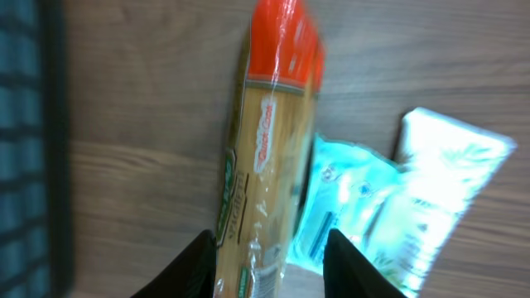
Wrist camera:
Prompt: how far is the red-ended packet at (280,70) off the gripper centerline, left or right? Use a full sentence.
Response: Seen from the wrist camera, the red-ended packet is offset from the fingertips by 1.0 cm to the right.

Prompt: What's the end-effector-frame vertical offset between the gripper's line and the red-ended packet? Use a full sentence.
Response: Viewed through the wrist-mounted camera, the red-ended packet is displaced vertically from the gripper's boresight by 4.1 cm up.

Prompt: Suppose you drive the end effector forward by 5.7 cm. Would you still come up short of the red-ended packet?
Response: Yes.

